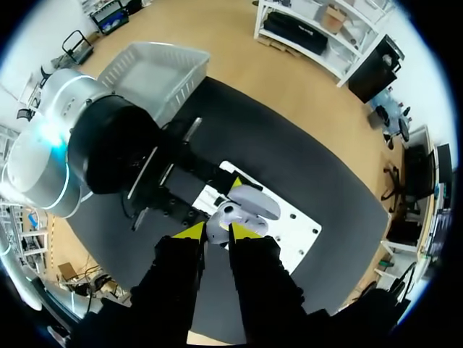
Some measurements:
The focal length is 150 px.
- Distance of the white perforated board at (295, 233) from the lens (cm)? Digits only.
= 30.6
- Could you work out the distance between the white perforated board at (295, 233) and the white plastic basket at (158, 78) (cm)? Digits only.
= 56.8
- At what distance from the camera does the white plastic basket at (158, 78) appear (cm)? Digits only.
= 38.4
